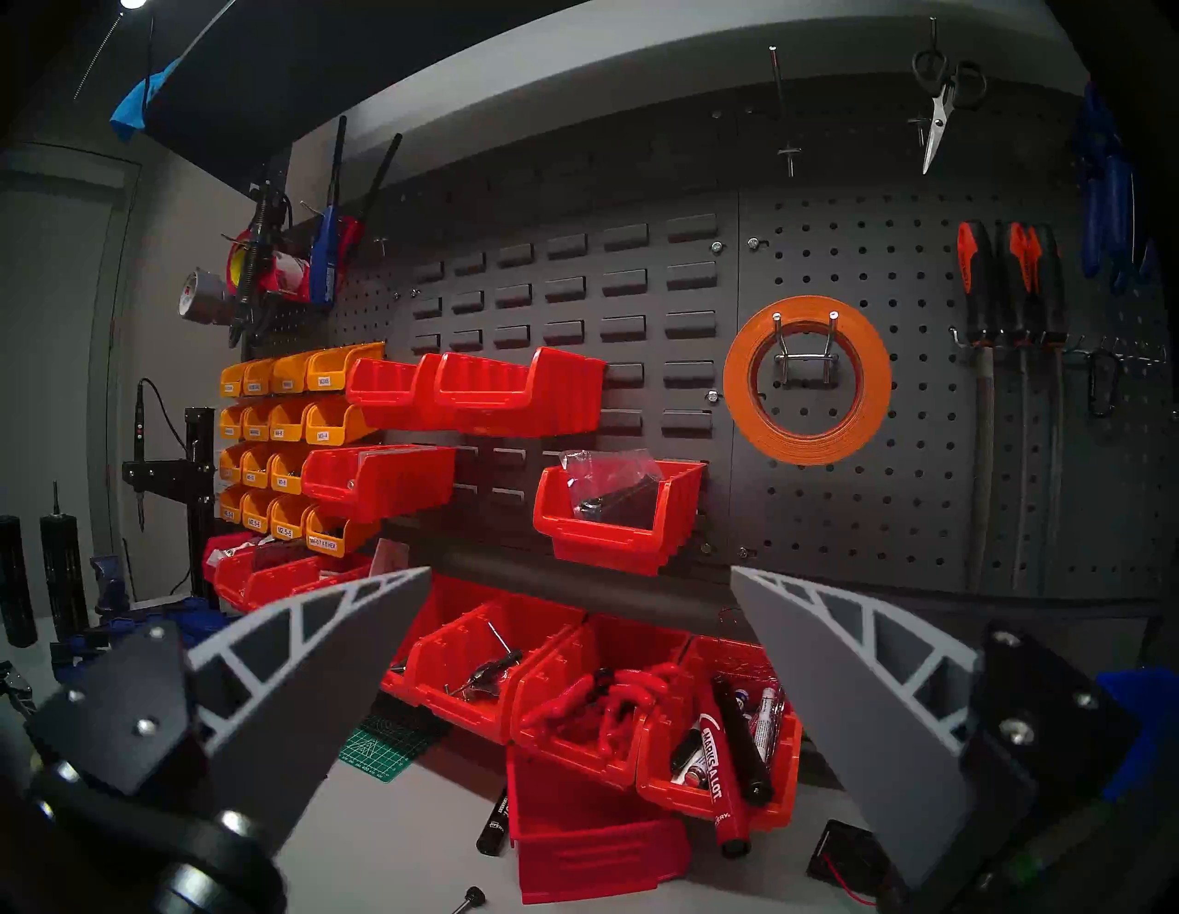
Q1. left or right: which way must the orange tape roll shift to be centred horizontally in the frame?
[A] right
[B] left
A1. [B] left

Q2. Seen from the wrist camera, is moving the orange tape roll toward the pegboard at [595, 239] a move to the right or to the left?
[A] left
[B] right
A2. [A] left

Q3. The gripper's maximum opening is 20 cm. Is the orange tape roll too wide to go between the fingers?
[A] Yes
[B] No
A3. [B] No

Q4. If the orange tape roll stays put, does the pegboard at [595, 239] need a nudge closer to the camera or farther from the camera to meet it?
[A] farther
[B] closer
A4. [B] closer

